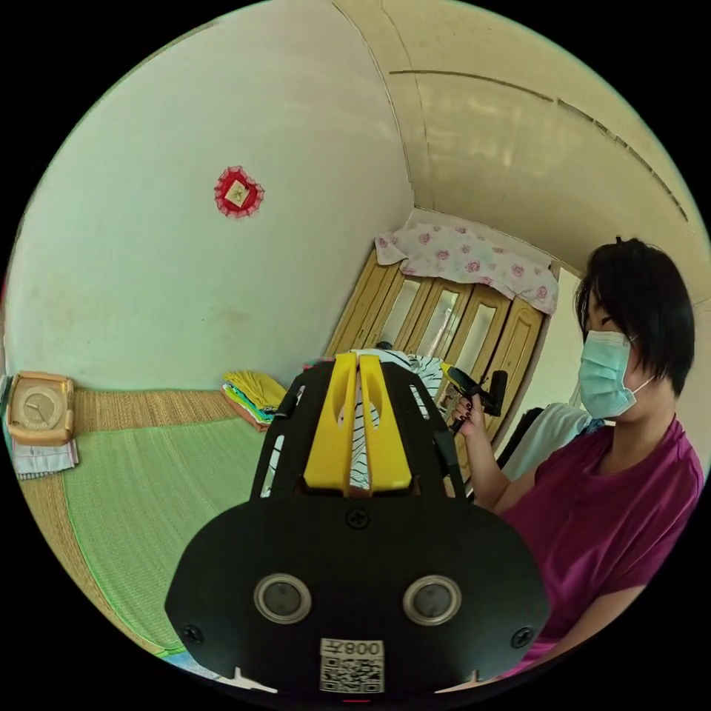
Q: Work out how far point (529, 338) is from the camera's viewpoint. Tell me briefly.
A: Close to 4.7 feet.
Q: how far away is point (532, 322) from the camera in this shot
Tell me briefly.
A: 4.7 feet.
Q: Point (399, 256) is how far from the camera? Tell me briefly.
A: I'd say 5.7 feet.
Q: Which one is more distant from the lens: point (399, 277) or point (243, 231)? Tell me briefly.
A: Point (399, 277) lies farther out.
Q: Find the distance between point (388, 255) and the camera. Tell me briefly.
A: Estimated at 5.9 feet.
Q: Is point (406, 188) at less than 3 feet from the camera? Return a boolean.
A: False
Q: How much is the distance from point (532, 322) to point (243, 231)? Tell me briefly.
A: My estimate is 7.1 feet.
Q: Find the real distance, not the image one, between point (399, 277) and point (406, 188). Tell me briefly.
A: 4.1 feet or so.
